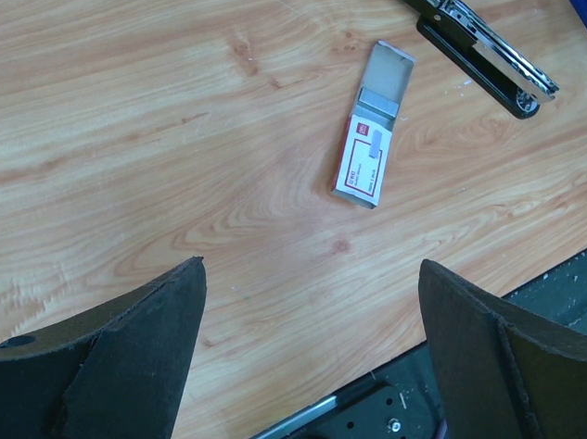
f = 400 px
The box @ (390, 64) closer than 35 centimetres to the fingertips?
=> yes
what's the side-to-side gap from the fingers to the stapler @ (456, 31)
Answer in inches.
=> 4.8 inches to the right
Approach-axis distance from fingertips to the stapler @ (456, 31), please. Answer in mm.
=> roughly 263 millimetres
